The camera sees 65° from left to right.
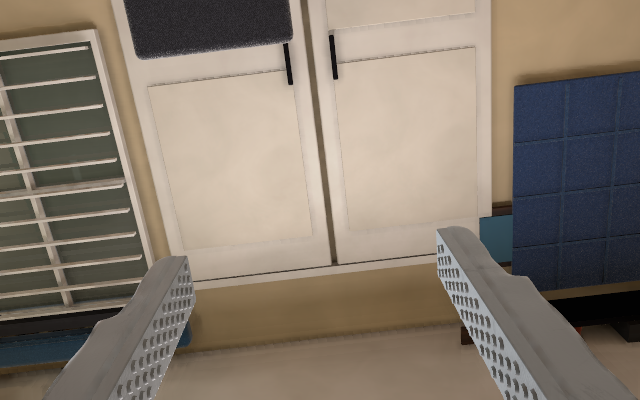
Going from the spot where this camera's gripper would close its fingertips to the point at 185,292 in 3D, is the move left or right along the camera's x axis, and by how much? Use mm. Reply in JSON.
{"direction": "left", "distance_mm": 40}

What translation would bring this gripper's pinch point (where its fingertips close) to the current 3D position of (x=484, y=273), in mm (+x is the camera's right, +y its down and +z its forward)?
(44, -2, -37)

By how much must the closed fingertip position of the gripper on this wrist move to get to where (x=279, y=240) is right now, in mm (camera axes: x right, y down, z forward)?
(-210, 191, 2481)

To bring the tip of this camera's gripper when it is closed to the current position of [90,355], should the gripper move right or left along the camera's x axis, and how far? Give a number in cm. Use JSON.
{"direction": "left", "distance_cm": 4.9}

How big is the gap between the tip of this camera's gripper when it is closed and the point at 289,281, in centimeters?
266.4

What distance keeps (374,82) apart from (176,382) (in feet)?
6.107

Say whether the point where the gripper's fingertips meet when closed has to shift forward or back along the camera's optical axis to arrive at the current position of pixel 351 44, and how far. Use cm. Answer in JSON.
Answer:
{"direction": "forward", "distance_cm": 216.3}

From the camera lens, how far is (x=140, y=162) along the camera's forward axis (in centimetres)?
254.7

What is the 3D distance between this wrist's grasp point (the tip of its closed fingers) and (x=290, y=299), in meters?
2.720

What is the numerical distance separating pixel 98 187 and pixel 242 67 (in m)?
0.905

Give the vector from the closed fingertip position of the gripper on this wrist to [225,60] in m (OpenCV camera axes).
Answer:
(-0.435, -0.667, 2.173)

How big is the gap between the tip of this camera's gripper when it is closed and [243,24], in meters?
1.571

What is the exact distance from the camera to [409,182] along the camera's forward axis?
2.549 meters

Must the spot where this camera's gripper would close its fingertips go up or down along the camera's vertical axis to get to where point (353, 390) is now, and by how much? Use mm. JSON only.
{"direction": "down", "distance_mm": 912}

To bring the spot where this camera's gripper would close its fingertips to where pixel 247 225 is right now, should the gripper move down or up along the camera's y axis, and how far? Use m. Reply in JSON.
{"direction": "down", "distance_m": 0.110}

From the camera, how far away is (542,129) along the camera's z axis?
8.103 ft

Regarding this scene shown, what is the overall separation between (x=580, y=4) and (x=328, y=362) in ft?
7.065

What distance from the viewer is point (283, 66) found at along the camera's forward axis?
2.355 m

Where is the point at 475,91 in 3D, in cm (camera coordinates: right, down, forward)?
(74.0, -51.6, 240.6)

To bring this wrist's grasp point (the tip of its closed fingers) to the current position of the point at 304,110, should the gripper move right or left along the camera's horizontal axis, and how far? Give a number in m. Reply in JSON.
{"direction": "left", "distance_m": 0.072}
